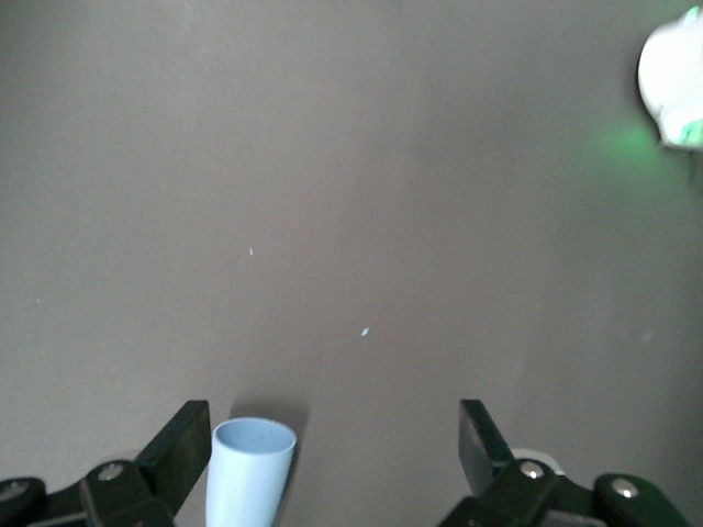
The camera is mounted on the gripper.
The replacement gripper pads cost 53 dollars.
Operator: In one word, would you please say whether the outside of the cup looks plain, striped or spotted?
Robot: Plain
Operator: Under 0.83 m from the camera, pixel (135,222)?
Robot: Yep.
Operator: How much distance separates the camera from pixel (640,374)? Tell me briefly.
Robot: About 0.564 m from the camera.
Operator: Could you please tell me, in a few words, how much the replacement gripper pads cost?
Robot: 53 dollars
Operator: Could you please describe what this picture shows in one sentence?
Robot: A black two-fingered gripper is seen over a plain grey surface, with a pale blue cup near its left finger and a white object with a green glow in the upper right corner.
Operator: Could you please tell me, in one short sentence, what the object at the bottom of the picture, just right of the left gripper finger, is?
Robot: It is a pale blue cup.
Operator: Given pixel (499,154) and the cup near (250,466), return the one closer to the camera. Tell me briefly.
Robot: Closer: the cup near (250,466)
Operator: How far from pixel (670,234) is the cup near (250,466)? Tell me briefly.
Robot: 0.613 m
